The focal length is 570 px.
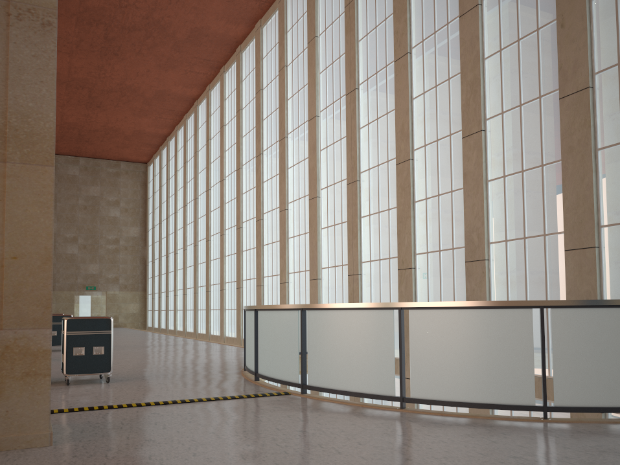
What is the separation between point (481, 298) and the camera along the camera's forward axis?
1525cm

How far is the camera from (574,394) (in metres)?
8.20

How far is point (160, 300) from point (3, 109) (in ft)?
157

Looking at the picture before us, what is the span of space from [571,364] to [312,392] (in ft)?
55.2

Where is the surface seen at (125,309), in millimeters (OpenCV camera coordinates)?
(-19119, 7952, 59003)

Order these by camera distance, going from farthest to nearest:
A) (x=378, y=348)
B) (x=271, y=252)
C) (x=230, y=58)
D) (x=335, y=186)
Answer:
(x=230, y=58) → (x=271, y=252) → (x=335, y=186) → (x=378, y=348)

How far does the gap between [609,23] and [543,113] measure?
2281mm

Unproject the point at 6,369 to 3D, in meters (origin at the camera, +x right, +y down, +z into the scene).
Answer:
(-3.69, 1.67, 6.89)

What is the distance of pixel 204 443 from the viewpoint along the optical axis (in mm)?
6981

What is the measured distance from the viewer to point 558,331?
27.5 ft

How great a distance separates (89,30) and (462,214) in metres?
25.9

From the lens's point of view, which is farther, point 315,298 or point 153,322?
point 153,322

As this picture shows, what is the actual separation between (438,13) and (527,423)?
1368cm

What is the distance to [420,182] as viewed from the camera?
18.3 metres

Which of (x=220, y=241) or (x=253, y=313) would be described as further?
(x=220, y=241)

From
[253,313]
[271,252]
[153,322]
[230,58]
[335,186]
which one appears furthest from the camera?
[153,322]

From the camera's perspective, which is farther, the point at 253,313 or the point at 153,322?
the point at 153,322

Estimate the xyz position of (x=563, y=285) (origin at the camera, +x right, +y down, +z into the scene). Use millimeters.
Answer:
(5826, 1227, 13075)

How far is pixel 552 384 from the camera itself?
13031 mm

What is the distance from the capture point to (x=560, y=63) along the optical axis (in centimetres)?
1347

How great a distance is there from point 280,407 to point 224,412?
99 cm

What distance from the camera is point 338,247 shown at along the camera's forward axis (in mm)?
22886

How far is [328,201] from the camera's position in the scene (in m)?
23.8
